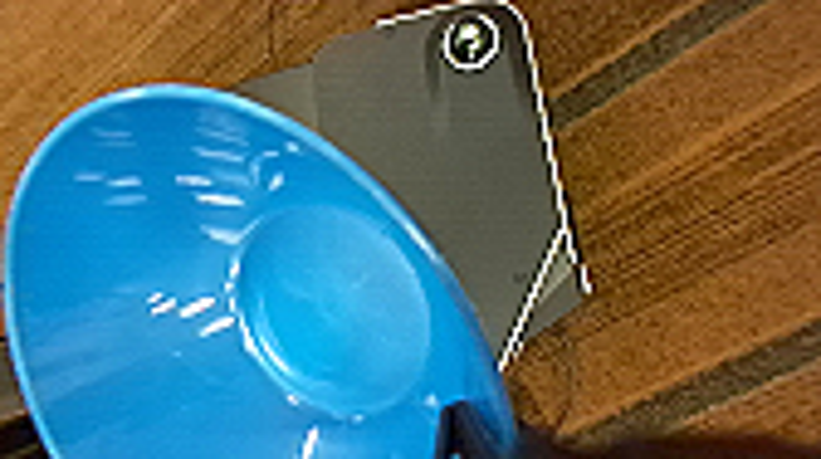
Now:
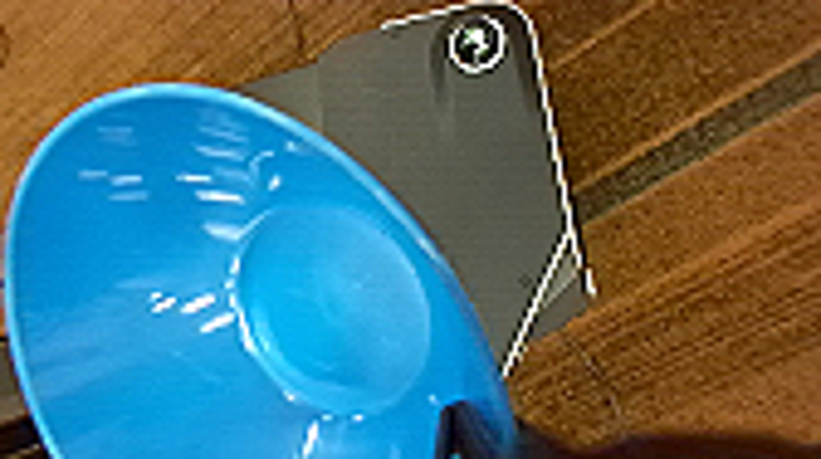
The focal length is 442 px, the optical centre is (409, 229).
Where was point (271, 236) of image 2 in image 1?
moved
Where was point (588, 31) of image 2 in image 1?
out of view
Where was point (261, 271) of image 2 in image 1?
moved
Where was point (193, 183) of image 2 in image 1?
moved
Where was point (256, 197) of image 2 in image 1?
moved
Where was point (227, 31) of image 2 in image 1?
out of view
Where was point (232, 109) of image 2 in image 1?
on the gripper
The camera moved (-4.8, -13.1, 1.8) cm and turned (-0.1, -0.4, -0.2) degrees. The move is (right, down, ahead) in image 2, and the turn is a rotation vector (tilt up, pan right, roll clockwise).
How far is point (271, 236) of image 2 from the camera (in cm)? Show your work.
Match in image 1: it moved, so can't triangulate
Depth by eye ~ 17.5 cm
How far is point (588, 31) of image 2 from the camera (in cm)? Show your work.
Match in image 1: out of view, so can't triangulate
Depth by eye ~ 65.5 cm
